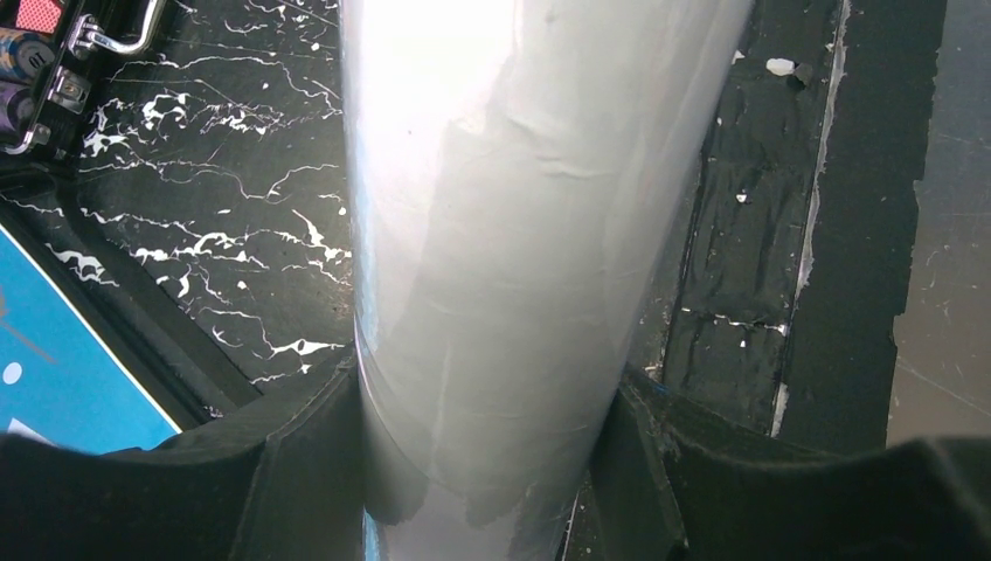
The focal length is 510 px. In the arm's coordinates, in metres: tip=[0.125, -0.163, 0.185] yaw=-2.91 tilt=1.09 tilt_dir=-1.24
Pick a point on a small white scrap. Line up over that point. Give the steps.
Small white scrap: pixel (781, 68)
Where the gripper would land: (478, 345)
Offset right in the picture ≈ 0.162 m
Offset up in the picture ≈ 0.189 m
Picture right, in the arm's axes = (cos(yaw), sin(yaw)) = (cos(-2.91), sin(-2.91)) = (-0.973, -0.230)
Picture up, in the arm's axes = (-sin(yaw), cos(yaw)) = (0.230, -0.973)
Move = offset right * picture right + offset up * picture up = 0.162 * (-0.973, -0.230) + 0.189 * (0.230, -0.973) = (-0.114, -0.221) m
Target = tip + move = (0.125, -0.163) + (-0.114, -0.221) = (0.011, -0.384) m
Distance to move = sqrt((-0.114)^2 + (-0.221)^2) = 0.249 m
Lined up before moving (within 0.02 m)? 0.249 >= 0.02, so no
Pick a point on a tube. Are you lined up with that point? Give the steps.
Tube: pixel (514, 234)
Where the gripper would land: (478, 345)
Offset right in the picture ≈ 0.021 m
Offset up in the picture ≈ 0.009 m
Picture right, in the arm's axes = (cos(yaw), sin(yaw)) = (cos(-2.91), sin(-2.91)) = (-0.973, -0.230)
Picture up, in the arm's axes = (-sin(yaw), cos(yaw)) = (0.230, -0.973)
Move = offset right * picture right + offset up * picture up = 0.021 * (-0.973, -0.230) + 0.009 * (0.230, -0.973) = (-0.018, -0.014) m
Target = tip + move = (0.125, -0.163) + (-0.018, -0.014) = (0.107, -0.177) m
Distance to move = sqrt((-0.018)^2 + (-0.014)^2) = 0.023 m
Lined up (within 0.02 m)? 0.023 >= 0.02, so no
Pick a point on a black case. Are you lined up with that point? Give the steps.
Black case: pixel (47, 70)
Where the gripper would land: (478, 345)
Offset right in the picture ≈ -0.362 m
Offset up in the picture ≈ 0.220 m
Picture right, in the arm's axes = (cos(yaw), sin(yaw)) = (cos(-2.91), sin(-2.91)) = (-0.973, -0.230)
Picture up, in the arm's axes = (-sin(yaw), cos(yaw)) = (0.230, -0.973)
Move = offset right * picture right + offset up * picture up = -0.362 * (-0.973, -0.230) + 0.220 * (0.230, -0.973) = (0.403, -0.131) m
Target = tip + move = (0.125, -0.163) + (0.403, -0.131) = (0.528, -0.294) m
Distance to move = sqrt(0.403^2 + (-0.131)^2) = 0.424 m
Lined up (within 0.02 m)? 0.424 >= 0.02, so no
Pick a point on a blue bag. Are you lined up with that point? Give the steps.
Blue bag: pixel (59, 374)
Where the gripper would land: (478, 345)
Offset right in the picture ≈ -0.345 m
Offset up in the picture ≈ -0.006 m
Picture right, in the arm's axes = (cos(yaw), sin(yaw)) = (cos(-2.91), sin(-2.91)) = (-0.973, -0.230)
Picture up, in the arm's axes = (-sin(yaw), cos(yaw)) = (0.230, -0.973)
Move = offset right * picture right + offset up * picture up = -0.345 * (-0.973, -0.230) + (-0.006) * (0.230, -0.973) = (0.334, 0.085) m
Target = tip + move = (0.125, -0.163) + (0.334, 0.085) = (0.459, -0.078) m
Distance to move = sqrt(0.334^2 + 0.085^2) = 0.345 m
Lined up (within 0.02 m)? 0.345 >= 0.02, so no
